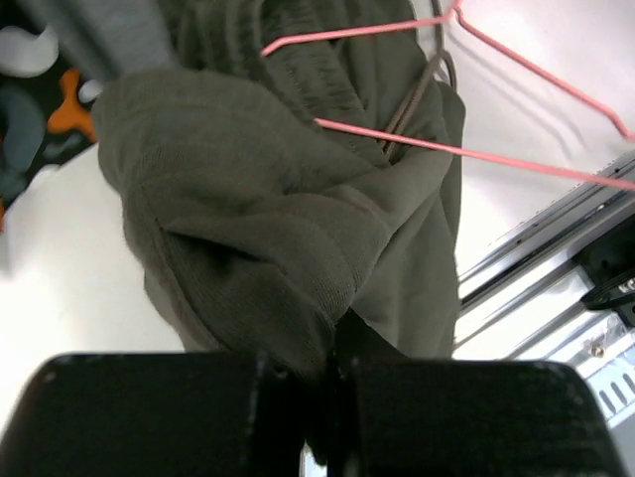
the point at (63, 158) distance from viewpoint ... 29.4 cm.
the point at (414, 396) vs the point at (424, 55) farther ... The point at (424, 55).
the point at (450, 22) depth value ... 31.7 cm.
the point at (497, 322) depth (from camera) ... 28.8 cm.
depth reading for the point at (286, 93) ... 27.1 cm.
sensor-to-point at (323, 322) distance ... 9.3 cm.
